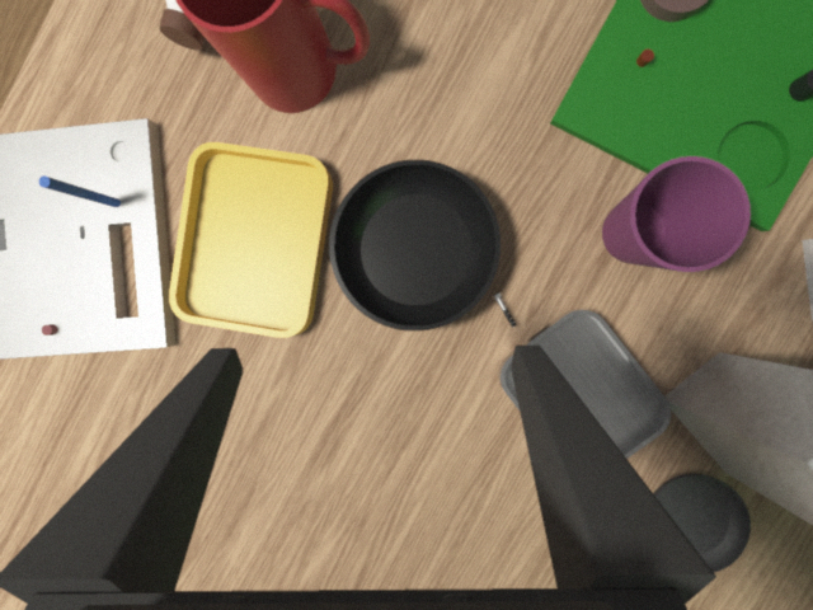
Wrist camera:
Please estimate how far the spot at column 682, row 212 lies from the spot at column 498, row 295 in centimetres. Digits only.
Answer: 15
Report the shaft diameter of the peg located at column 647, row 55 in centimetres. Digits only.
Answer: 1
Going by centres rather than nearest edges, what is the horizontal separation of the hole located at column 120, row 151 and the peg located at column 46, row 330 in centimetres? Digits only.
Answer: 16
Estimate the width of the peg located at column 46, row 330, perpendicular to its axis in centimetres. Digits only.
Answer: 1
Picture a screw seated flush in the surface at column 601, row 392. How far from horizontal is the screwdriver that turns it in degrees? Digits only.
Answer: 90
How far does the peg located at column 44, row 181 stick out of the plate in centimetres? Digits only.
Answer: 7
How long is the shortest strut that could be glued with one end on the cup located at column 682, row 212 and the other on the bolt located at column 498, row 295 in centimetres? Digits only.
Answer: 9
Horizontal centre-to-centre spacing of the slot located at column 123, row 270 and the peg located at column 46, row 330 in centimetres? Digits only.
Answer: 8
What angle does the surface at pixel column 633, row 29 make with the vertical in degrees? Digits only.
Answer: 90
